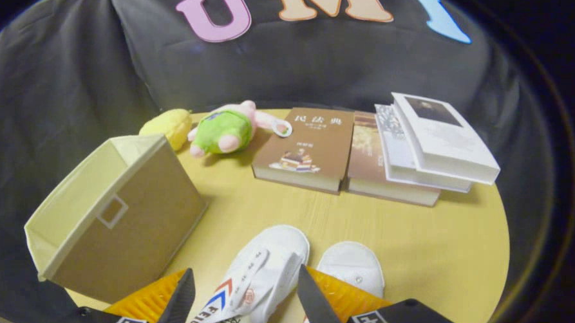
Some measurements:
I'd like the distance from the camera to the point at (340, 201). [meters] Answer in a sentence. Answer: The camera sees the point at (340, 201) at a depth of 0.334 meters.
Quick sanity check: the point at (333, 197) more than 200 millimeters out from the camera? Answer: yes
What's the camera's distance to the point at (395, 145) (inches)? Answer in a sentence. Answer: The distance from the camera to the point at (395, 145) is 13.1 inches.
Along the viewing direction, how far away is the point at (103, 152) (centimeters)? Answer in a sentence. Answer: Looking through the camera, the point at (103, 152) is about 30.6 centimeters away.
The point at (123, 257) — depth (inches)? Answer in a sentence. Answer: Relative to the camera, the point at (123, 257) sits at a depth of 7.1 inches.
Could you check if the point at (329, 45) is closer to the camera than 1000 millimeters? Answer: yes
